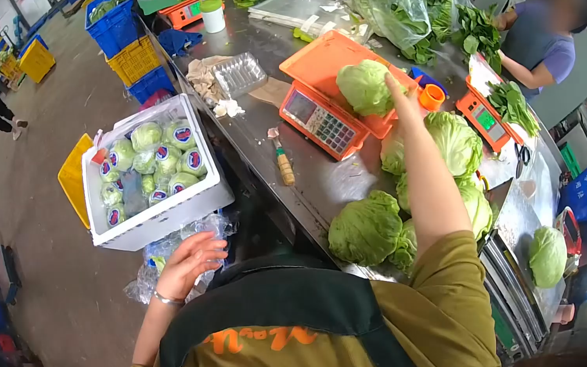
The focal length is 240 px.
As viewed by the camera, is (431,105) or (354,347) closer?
(354,347)

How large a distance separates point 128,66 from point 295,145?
1373 mm

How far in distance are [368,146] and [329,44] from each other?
0.991 ft

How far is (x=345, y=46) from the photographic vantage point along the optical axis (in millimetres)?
577

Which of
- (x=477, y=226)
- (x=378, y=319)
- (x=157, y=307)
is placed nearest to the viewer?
(x=378, y=319)

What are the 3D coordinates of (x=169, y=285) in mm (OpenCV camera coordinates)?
(-197, 167, 323)

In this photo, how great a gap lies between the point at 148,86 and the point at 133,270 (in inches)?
50.58

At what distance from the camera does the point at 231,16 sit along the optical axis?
816 millimetres

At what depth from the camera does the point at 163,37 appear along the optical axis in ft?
2.163

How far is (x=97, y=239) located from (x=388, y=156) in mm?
1015

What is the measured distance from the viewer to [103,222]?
756 mm

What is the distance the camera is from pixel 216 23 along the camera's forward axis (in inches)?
27.99

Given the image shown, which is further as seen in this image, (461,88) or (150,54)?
(150,54)

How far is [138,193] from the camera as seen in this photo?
33.97 inches

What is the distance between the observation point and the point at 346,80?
445mm

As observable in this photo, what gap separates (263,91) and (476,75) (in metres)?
0.733

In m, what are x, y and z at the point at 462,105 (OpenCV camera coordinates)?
(0.582, -0.255, 0.637)

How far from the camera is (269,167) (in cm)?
58.7

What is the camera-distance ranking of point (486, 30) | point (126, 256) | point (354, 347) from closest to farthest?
point (354, 347) → point (486, 30) → point (126, 256)

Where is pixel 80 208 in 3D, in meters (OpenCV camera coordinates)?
(-1.445, 0.202, 1.149)

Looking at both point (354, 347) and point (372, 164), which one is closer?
point (354, 347)

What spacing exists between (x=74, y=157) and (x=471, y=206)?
1911 mm

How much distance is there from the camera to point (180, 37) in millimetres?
684
